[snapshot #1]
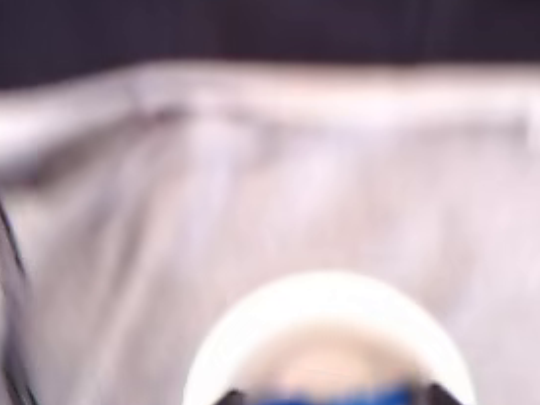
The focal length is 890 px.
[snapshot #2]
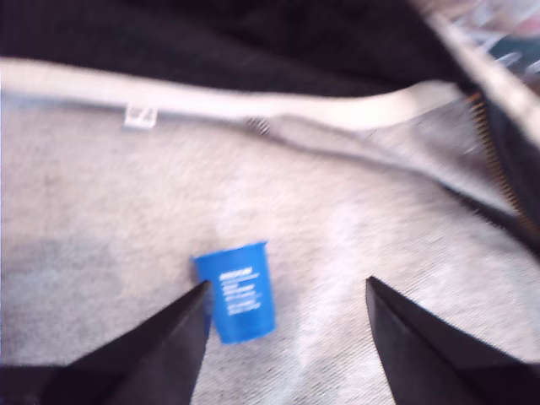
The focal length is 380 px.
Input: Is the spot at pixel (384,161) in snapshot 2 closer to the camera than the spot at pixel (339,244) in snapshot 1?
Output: Yes
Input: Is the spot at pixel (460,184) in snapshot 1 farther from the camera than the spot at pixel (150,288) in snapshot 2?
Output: Yes
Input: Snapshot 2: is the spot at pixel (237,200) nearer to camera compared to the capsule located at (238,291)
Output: No
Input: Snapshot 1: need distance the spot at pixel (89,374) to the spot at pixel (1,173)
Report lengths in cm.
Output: 7.1
